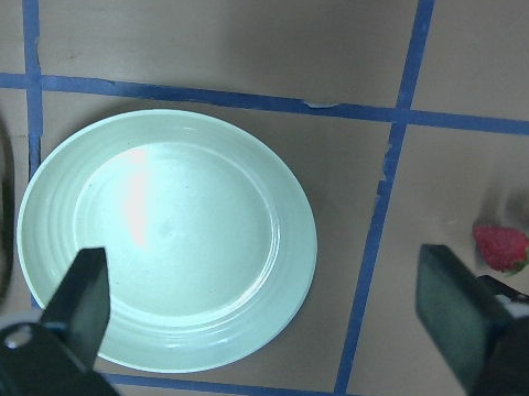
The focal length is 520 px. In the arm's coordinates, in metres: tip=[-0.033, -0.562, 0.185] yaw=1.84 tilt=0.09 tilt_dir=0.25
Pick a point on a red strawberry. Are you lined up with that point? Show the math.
Red strawberry: at (506, 249)
Where the gripper would land: (248, 111)
Error right in the picture ≈ 0.169 m
Error up in the picture ≈ -0.092 m
Picture right, in the arm's axes = (cos(yaw), sin(yaw)) = (cos(1.84), sin(1.84)) = (-0.266, 0.964)
Picture up, in the arm's axes = (-sin(yaw), cos(yaw)) = (-0.964, -0.266)
Move = error right × picture right + error up × picture up = 0.169 × (-0.266, 0.964) + (-0.092) × (-0.964, -0.266) = (0.044, 0.187) m
Goal = tip + move = (-0.033, -0.562) + (0.044, 0.187) = (0.011, -0.375) m
Distance to move = √(0.044² + 0.187²) = 0.192 m
Lined up (within 0.02 m)? 0.192 ≥ 0.02, so no
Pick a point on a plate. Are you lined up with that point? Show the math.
Plate: at (200, 216)
Where the gripper would land: (248, 111)
Error right in the picture ≈ -0.034 m
Error up in the picture ≈ -0.073 m
Picture right, in the arm's axes = (cos(yaw), sin(yaw)) = (cos(1.84), sin(1.84)) = (-0.266, 0.964)
Picture up, in the arm's axes = (-sin(yaw), cos(yaw)) = (-0.964, -0.266)
Move = error right × picture right + error up × picture up = -0.034 × (-0.266, 0.964) + (-0.073) × (-0.964, -0.266) = (0.079, -0.013) m
Goal = tip + move = (-0.033, -0.562) + (0.079, -0.013) = (0.046, -0.575) m
Distance to move = √(0.079² + (-0.013)²) = 0.080 m
Lined up (within 0.02 m)? 0.080 ≥ 0.02, so no
